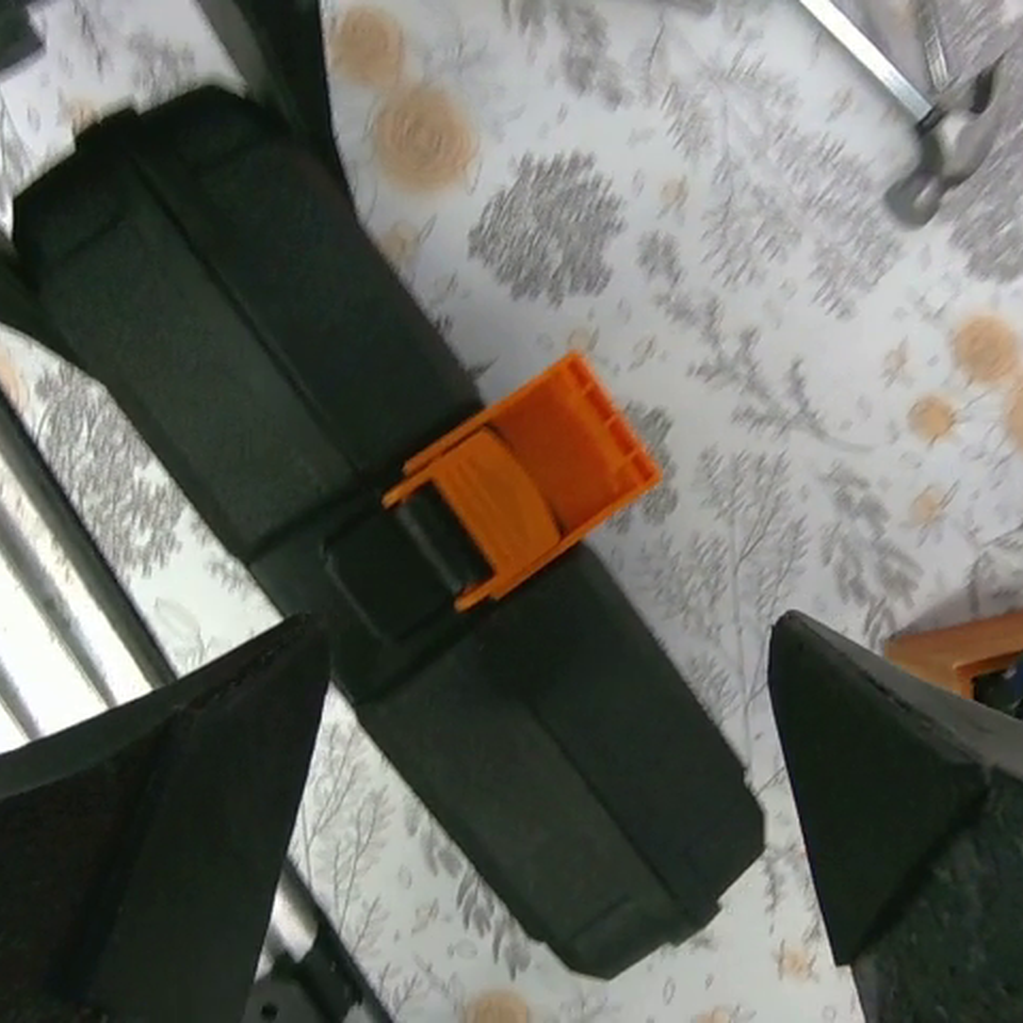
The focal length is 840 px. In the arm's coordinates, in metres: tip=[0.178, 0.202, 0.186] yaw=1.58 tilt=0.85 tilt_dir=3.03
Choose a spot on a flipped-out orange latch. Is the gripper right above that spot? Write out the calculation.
Flipped-out orange latch: pixel (540, 467)
Where the gripper would land: (526, 600)
Offset right in the image ≈ 0.004 m
Offset up in the image ≈ 0.030 m
Image right, in the arm's axes = (cos(yaw), sin(yaw)) = (cos(1.58), sin(1.58)) = (-0.009, 1.000)
Image up, in the arm's axes = (-sin(yaw), cos(yaw)) = (-1.000, -0.009)
Move = offset right * image right + offset up * image up = 0.004 * (-0.009, 1.000) + 0.030 * (-1.000, -0.009) = (-0.030, 0.004) m
Target = tip + move = (0.178, 0.202) + (-0.030, 0.004) = (0.148, 0.206) m
Distance to move = sqrt((-0.030)^2 + 0.004^2) = 0.030 m
Lined up (within 0.02 m)? 0.030 >= 0.02, so no
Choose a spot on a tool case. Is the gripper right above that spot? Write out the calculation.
Tool case: pixel (205, 267)
Where the gripper would land: (526, 600)
Offset right in the image ≈ -0.067 m
Offset up in the image ≈ 0.072 m
Image right, in the arm's axes = (cos(yaw), sin(yaw)) = (cos(1.58), sin(1.58)) = (-0.009, 1.000)
Image up, in the arm's axes = (-sin(yaw), cos(yaw)) = (-1.000, -0.009)
Move = offset right * image right + offset up * image up = -0.067 * (-0.009, 1.000) + 0.072 * (-1.000, -0.009) = (-0.071, -0.068) m
Target = tip + move = (0.178, 0.202) + (-0.071, -0.068) = (0.107, 0.134) m
Distance to move = sqrt((-0.071)^2 + (-0.068)^2) = 0.098 m
Lined up (within 0.02 m)? 0.098 >= 0.02, so no
